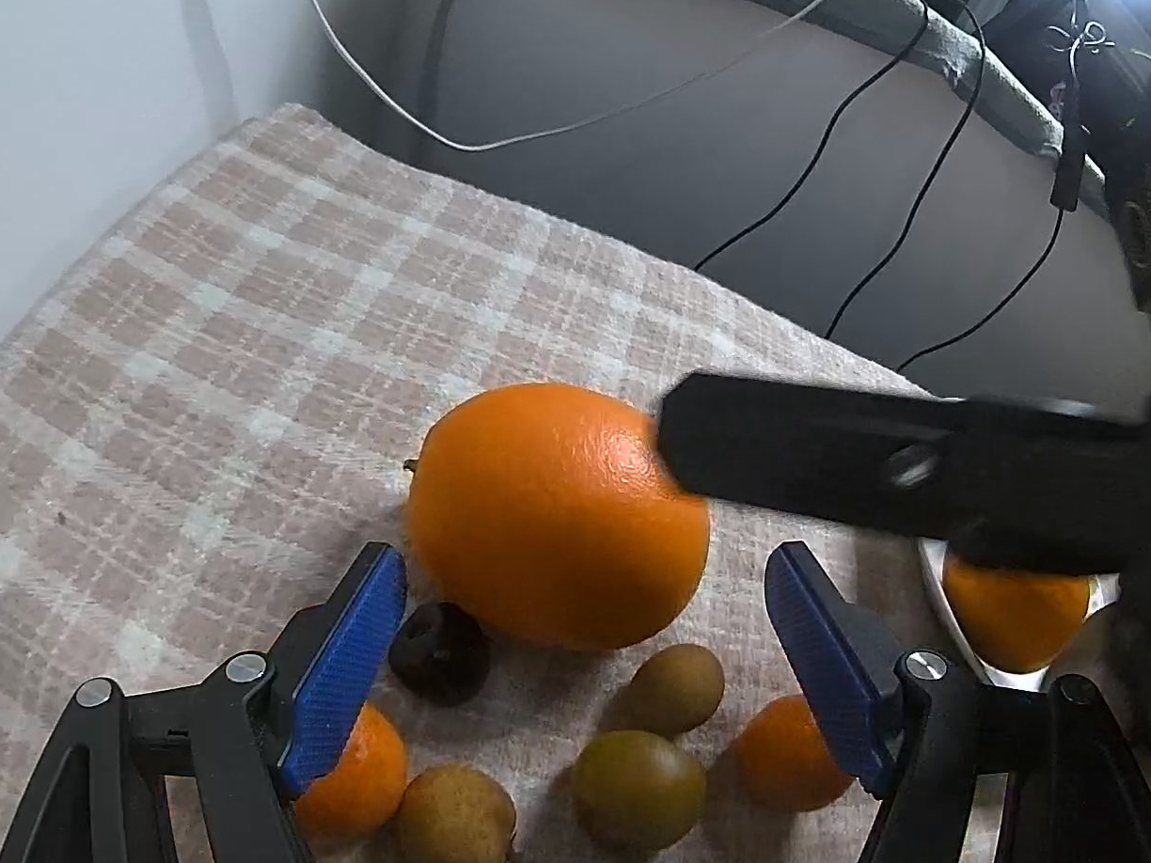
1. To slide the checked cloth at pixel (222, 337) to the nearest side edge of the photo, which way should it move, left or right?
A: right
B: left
B
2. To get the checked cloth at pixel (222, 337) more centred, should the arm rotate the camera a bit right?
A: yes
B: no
B
